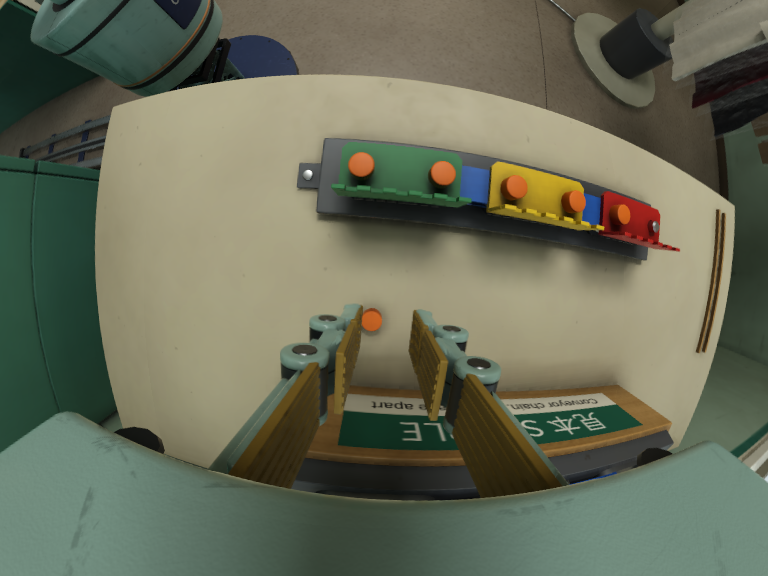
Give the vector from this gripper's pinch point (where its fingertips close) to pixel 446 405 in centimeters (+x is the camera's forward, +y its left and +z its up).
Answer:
(-5.6, -2.9, -2.4)

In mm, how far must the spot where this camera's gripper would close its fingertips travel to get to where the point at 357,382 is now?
122

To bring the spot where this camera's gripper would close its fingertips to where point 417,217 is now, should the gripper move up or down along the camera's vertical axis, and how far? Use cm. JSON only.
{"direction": "up", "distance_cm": 9.5}

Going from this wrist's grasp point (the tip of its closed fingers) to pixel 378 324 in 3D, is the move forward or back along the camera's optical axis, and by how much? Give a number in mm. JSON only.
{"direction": "forward", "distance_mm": 78}

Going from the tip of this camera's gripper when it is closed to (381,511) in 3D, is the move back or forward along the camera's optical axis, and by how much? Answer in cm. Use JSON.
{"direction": "back", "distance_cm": 17.2}

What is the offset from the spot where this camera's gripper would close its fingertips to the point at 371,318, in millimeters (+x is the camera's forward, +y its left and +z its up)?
(77, 13, 6)

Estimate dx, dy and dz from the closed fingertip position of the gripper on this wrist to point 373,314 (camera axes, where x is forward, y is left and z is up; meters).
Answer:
(0.076, 0.011, 0.010)

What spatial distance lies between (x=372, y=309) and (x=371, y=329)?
0.061 ft

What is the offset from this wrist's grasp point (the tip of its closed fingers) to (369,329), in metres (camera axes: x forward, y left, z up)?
(0.078, 0.015, -0.004)

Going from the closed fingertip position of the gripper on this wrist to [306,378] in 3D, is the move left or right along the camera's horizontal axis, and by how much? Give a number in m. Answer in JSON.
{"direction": "left", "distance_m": 0.029}

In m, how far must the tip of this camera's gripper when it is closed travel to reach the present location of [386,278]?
0.09

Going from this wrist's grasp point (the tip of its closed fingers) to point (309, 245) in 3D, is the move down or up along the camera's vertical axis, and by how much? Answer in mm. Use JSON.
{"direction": "up", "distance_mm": 73}

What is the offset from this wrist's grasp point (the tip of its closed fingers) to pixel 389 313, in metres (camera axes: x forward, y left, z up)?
(0.090, -0.003, 0.010)

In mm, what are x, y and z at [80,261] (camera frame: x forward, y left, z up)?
(317, 486, 42)

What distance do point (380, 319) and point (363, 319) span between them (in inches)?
0.60

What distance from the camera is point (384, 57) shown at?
0.99 m

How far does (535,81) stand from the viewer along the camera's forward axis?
100.9 centimetres

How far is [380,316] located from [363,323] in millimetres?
17

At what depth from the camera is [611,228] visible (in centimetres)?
23.2

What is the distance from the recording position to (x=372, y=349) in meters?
0.29
